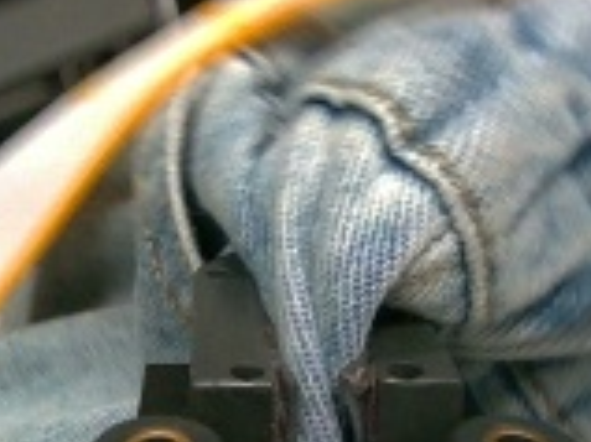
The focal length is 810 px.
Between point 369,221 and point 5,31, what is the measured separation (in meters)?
1.792

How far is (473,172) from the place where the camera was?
0.295ft

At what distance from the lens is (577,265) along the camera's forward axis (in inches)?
3.68

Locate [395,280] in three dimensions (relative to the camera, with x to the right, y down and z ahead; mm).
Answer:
(10, 6, 85)

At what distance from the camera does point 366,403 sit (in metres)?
0.081

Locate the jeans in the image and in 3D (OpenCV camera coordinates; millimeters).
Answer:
[585,239], at (32, 2, 94)

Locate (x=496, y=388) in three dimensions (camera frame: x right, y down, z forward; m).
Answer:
(0.023, 0.019, 0.094)

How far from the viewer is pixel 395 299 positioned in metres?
0.087

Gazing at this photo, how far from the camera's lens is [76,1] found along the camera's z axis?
5.819 feet

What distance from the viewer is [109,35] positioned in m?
1.838

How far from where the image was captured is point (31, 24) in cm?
174.1

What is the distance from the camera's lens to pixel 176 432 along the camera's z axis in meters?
0.072
